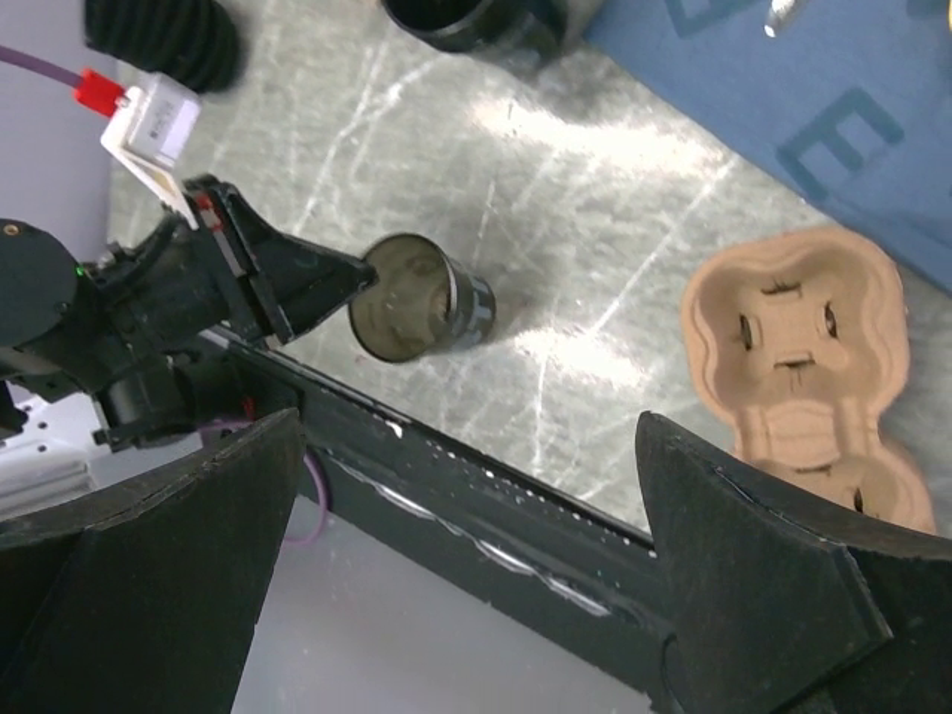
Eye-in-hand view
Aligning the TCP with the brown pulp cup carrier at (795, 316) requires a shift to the right.
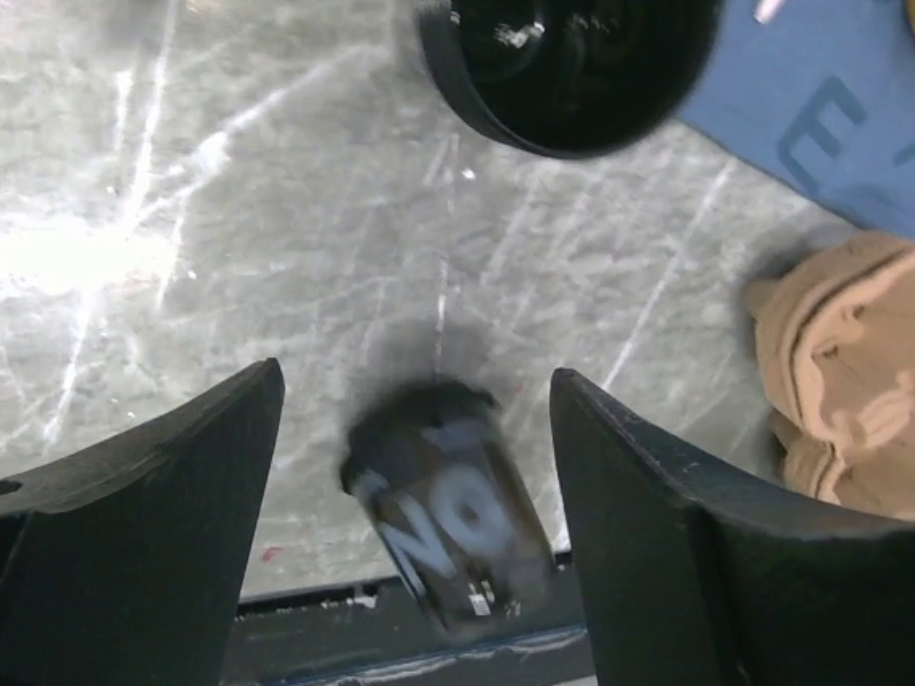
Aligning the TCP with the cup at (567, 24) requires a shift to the right.
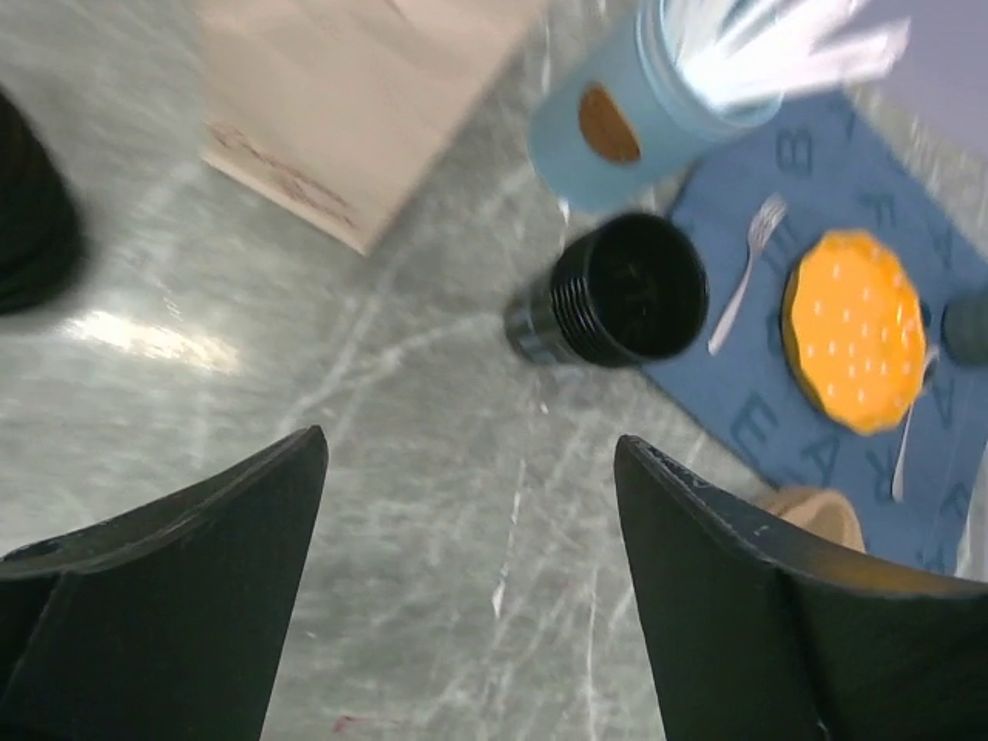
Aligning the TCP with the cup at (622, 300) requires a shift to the right.
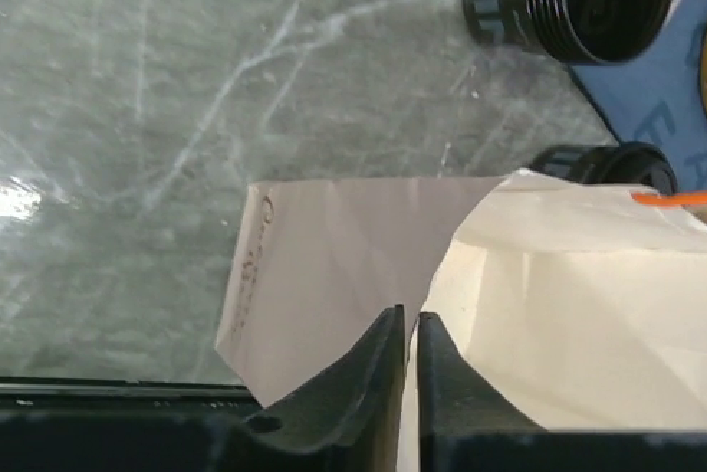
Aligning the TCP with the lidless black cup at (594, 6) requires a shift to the right.
